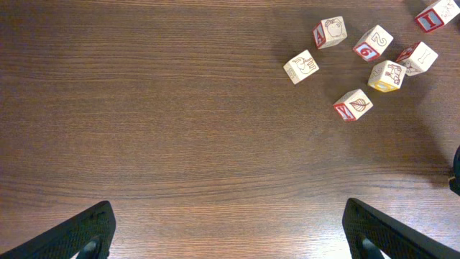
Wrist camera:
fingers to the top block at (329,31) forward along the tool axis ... 265 millimetres
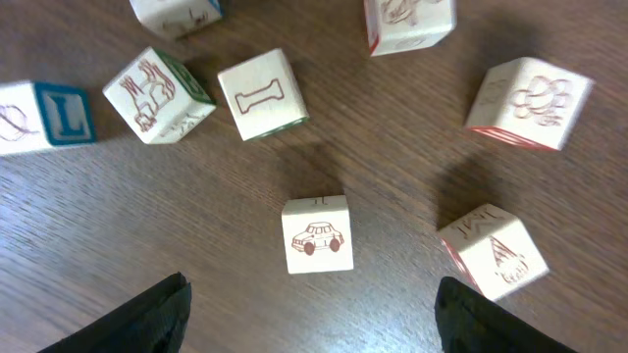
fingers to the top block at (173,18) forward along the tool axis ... 92 millimetres
